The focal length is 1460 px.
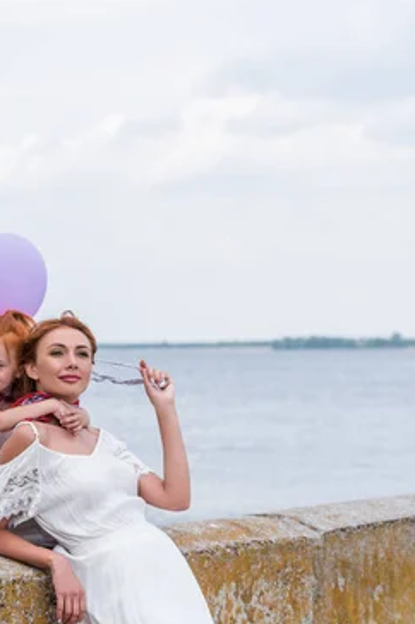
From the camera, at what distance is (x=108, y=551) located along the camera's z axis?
345cm

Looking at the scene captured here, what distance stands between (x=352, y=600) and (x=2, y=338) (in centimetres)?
127

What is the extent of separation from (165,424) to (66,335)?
349 mm

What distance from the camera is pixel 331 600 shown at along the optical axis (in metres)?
4.11

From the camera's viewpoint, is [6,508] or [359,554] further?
[359,554]

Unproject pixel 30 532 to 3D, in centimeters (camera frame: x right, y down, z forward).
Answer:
(-43, 54, 358)

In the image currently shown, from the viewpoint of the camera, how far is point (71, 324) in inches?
148

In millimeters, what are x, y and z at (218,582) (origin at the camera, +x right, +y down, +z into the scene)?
(28, 694, 3773)

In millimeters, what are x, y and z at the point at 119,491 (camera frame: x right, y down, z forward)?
(-214, 434, 3547)

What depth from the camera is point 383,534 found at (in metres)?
4.25

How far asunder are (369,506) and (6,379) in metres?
1.27

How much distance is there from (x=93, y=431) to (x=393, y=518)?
1070 mm

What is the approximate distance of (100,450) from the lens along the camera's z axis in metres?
3.62

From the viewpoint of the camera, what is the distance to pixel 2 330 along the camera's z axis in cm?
380

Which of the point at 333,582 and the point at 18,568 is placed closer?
the point at 18,568

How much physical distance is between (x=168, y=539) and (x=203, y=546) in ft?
0.79

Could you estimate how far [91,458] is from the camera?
140 inches

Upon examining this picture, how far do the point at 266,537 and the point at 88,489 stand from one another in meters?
0.64

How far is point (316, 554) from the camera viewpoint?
4.05 m

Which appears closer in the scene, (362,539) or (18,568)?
(18,568)

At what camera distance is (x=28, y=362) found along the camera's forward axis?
12.3ft
